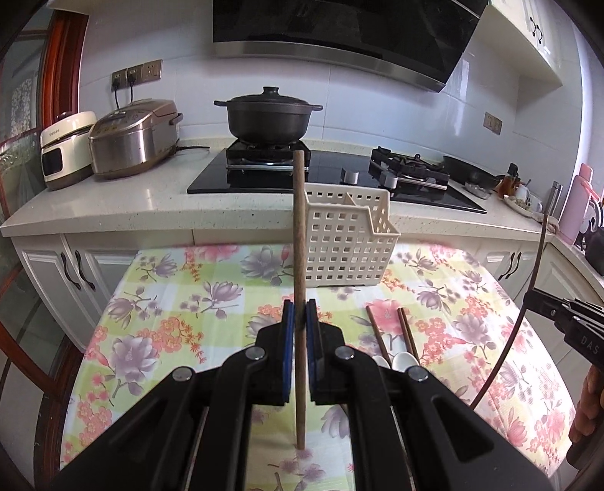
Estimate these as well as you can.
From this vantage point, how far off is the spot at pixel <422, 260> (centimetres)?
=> 47.8 centimeters
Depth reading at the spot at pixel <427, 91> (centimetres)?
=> 79.6 centimeters
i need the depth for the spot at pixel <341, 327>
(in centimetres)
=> 31.8 centimeters
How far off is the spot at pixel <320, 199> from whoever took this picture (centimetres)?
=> 37.2 centimeters
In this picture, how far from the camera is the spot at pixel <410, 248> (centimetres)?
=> 49.2 centimeters
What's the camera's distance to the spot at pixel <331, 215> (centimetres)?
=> 31.0 centimeters
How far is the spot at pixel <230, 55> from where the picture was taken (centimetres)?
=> 60.5 centimeters
